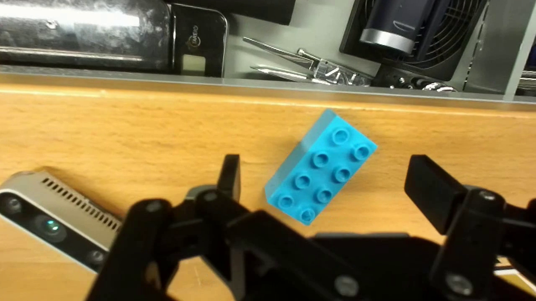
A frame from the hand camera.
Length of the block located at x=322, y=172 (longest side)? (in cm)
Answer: around 6.9 centimeters
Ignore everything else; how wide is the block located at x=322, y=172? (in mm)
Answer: around 39 millimeters
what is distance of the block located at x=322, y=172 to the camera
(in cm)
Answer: around 19.0 centimeters
